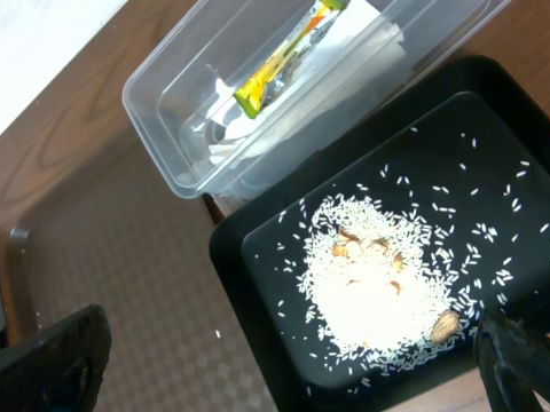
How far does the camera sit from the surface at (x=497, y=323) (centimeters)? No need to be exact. about 9 centimeters
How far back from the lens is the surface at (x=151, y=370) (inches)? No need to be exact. about 15 inches
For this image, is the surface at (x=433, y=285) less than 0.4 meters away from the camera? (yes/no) yes
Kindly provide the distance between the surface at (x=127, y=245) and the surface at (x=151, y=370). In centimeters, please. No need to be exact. about 14 centimeters
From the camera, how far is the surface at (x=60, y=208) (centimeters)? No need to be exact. about 48 centimeters
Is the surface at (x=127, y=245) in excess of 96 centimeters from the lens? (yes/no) no
